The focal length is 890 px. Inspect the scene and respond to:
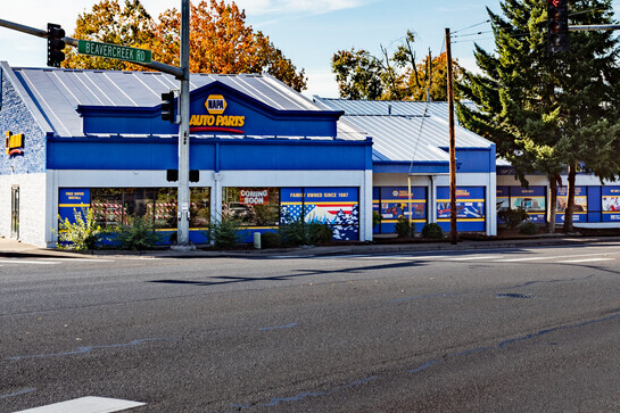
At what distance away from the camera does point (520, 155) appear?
43.8 meters

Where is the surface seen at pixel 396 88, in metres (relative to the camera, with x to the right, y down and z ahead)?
(7.20, -9.85, 73.74)

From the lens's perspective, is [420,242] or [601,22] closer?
[420,242]

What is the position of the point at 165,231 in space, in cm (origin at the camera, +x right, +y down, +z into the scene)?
(-526, 90, 3271)

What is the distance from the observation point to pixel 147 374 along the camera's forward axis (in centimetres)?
894

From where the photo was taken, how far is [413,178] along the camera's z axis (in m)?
40.7

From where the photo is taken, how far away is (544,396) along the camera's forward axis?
805 centimetres

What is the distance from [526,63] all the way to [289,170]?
570 inches

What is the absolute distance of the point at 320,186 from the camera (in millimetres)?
35916

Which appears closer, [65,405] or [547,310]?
[65,405]

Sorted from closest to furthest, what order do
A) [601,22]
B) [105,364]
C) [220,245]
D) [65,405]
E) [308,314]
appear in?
[65,405]
[105,364]
[308,314]
[220,245]
[601,22]

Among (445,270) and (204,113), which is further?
(204,113)

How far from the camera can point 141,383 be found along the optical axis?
8532 millimetres

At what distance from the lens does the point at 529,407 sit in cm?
764

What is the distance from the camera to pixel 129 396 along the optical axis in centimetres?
802

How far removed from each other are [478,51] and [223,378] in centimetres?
3829

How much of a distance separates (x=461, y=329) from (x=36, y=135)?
24722 mm

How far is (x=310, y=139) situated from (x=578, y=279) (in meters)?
18.3

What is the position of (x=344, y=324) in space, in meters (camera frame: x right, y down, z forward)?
(0.47, 1.61, 12.27)

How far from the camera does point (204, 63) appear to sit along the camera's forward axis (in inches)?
2295

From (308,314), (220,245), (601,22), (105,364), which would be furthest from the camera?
(601,22)

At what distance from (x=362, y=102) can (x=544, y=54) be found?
1216 cm

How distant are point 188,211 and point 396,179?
13560mm
